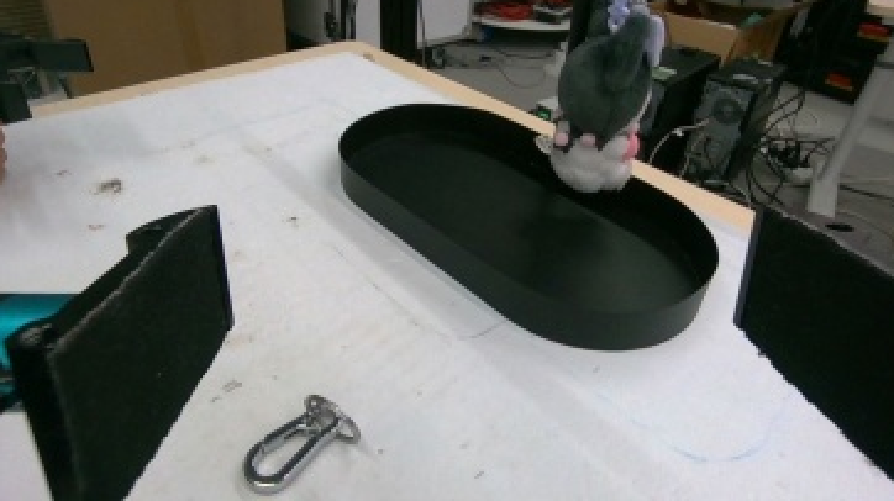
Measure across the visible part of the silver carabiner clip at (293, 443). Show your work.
Real span ≈ 4.7 cm
Edges: (246, 474), (341, 413)
Span in the image = √((341 − 246)² + (474 − 413)²) = 113 px
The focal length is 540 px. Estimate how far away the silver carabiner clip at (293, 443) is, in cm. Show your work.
Depth = focal length × real span / span in the image = 540 × 4.7 / 113 = 22.5 cm
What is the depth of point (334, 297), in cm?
32.1
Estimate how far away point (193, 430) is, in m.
0.25
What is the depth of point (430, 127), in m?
0.50
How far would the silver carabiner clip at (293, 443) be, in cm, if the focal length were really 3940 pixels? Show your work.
Depth = focal length × real span / span in the image = 3940 × 4.7 / 113 = 163.9 cm
